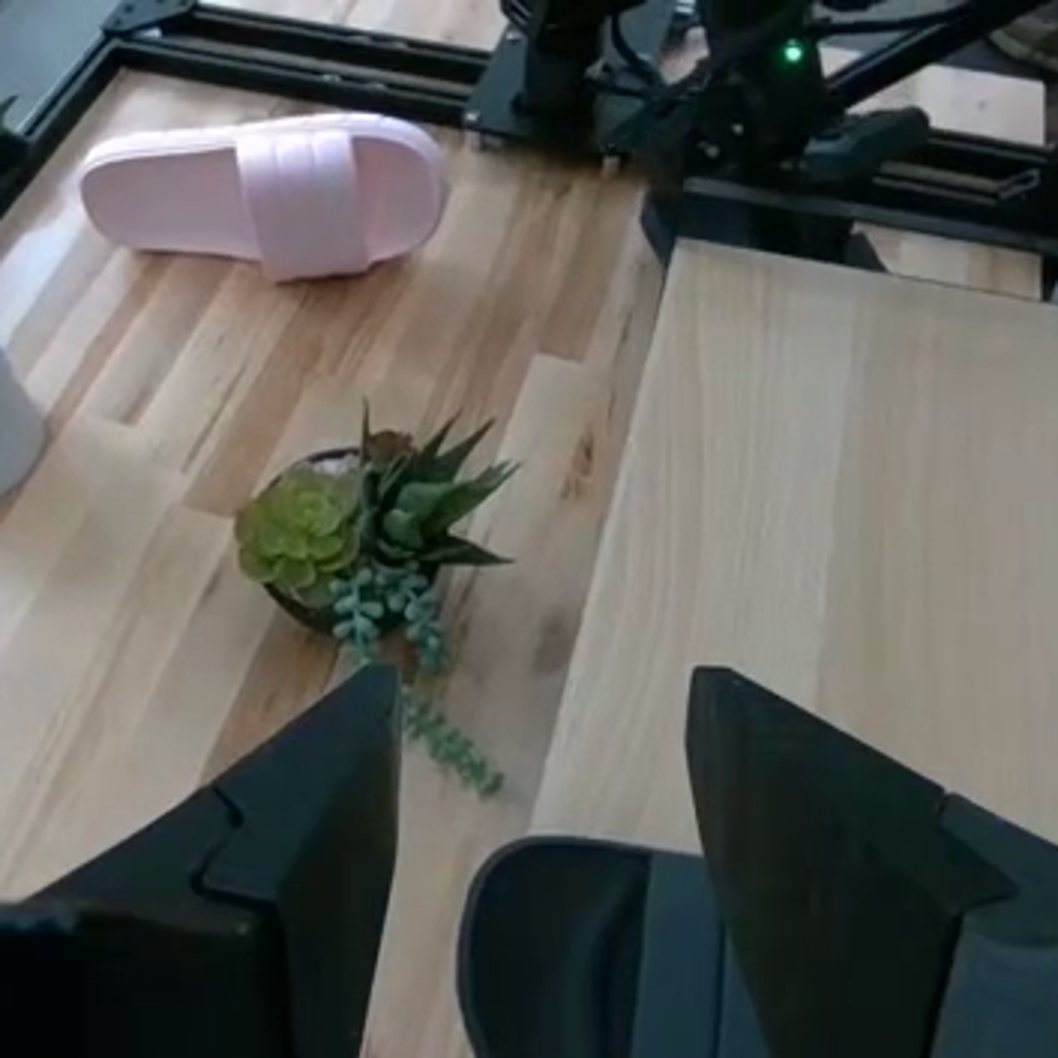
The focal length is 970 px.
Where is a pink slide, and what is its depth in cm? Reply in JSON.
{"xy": [310, 193], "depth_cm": 60.6}
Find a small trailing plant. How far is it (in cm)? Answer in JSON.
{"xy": [343, 529], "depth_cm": 48.4}
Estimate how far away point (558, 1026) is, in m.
0.285
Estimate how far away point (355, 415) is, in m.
0.616
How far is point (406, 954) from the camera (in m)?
0.455
